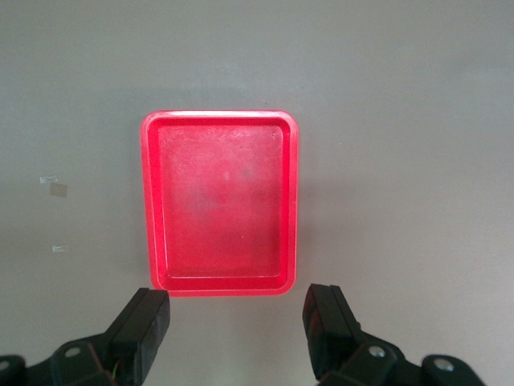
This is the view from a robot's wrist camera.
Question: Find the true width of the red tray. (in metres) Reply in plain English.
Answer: Best guess: 0.263 metres.

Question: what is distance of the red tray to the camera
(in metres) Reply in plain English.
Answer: It's about 0.557 metres away.

